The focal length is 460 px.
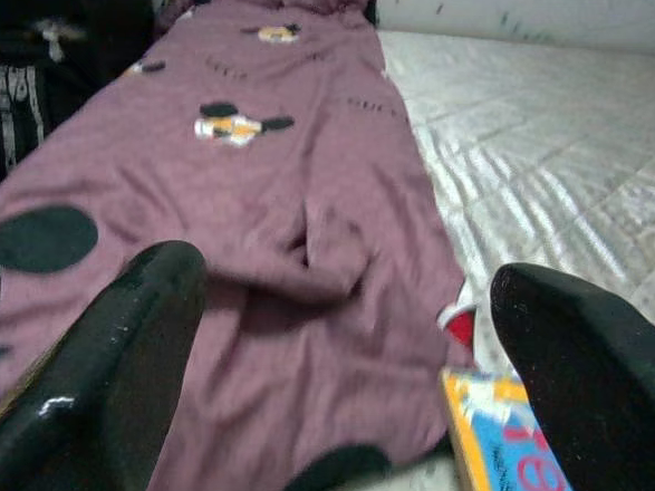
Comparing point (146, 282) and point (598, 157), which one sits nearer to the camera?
point (146, 282)

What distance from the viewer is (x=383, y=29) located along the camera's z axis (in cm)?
125.1

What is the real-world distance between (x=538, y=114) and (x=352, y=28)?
502mm

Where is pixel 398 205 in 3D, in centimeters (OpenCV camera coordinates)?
(6.8, -3.8, 43.8)

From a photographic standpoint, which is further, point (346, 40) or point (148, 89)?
point (346, 40)

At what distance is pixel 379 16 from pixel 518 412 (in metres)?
1.205

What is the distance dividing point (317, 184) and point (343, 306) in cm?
22.7

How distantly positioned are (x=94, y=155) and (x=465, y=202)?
0.431 m

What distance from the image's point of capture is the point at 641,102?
2.977ft

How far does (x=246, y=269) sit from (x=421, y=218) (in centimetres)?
23.0

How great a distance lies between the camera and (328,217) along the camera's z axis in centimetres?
30.3

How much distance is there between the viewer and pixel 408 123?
2.249 ft

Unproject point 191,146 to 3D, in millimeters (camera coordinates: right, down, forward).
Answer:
(-165, -120, 547)

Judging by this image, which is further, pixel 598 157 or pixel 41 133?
pixel 41 133

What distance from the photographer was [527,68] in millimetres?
1041

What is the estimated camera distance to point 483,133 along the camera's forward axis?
71.3 centimetres

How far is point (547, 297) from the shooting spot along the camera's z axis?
0.080 metres

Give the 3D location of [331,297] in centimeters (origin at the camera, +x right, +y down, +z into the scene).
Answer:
(0.2, 3.0, 26.7)

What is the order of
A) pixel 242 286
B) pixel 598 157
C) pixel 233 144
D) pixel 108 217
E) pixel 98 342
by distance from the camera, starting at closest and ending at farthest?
1. pixel 98 342
2. pixel 242 286
3. pixel 108 217
4. pixel 233 144
5. pixel 598 157

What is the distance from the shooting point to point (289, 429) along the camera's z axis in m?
0.235

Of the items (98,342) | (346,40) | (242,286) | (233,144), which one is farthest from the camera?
(346,40)

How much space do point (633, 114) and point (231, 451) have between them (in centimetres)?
94.3

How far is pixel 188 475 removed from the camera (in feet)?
0.710
